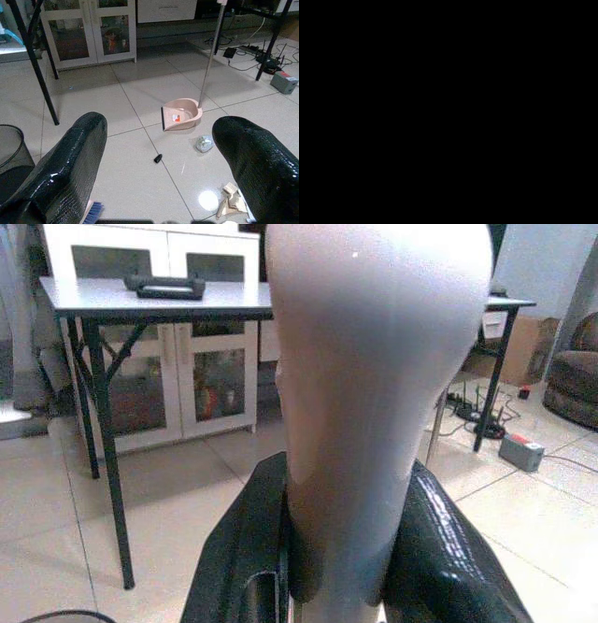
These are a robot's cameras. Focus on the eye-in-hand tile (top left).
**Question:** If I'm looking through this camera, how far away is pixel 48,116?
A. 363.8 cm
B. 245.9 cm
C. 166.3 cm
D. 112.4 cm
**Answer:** D

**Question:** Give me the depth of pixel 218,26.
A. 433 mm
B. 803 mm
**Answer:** B

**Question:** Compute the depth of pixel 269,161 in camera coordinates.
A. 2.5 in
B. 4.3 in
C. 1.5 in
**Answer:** A

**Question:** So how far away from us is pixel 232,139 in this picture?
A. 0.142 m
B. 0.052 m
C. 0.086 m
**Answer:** C

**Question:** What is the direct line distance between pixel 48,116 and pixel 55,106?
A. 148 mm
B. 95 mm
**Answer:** B

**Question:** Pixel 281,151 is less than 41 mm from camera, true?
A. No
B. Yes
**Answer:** A

